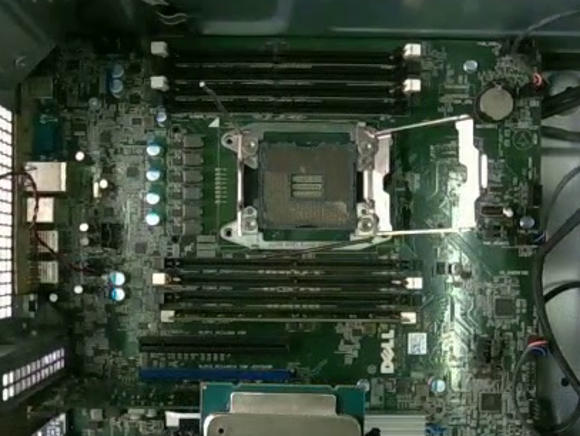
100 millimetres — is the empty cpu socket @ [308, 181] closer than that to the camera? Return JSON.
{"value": false}
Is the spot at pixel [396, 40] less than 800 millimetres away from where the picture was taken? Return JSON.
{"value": true}
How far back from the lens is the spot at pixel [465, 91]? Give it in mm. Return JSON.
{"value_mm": 359}
